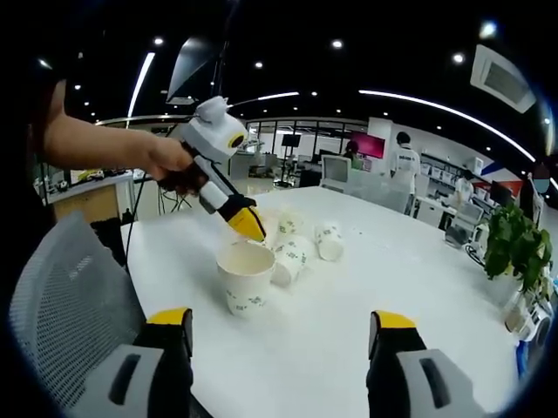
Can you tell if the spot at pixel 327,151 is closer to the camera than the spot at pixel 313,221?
no
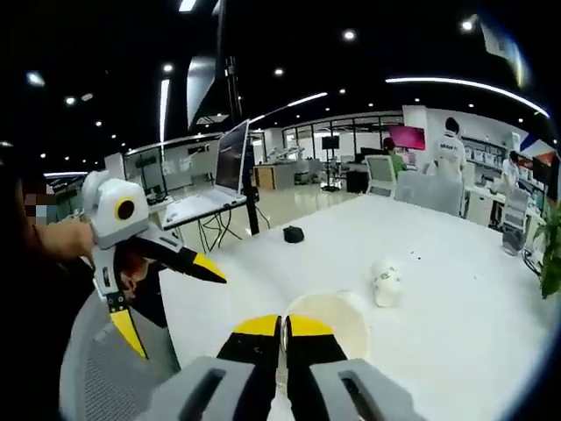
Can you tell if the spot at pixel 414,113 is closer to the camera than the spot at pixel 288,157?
yes
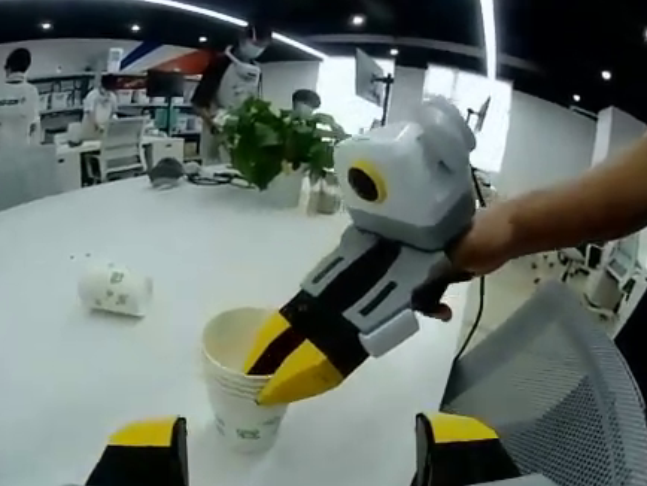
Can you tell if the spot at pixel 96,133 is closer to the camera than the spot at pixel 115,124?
no
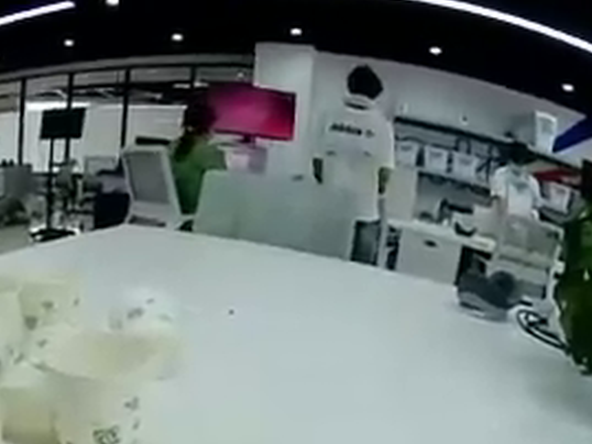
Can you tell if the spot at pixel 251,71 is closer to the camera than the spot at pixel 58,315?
no
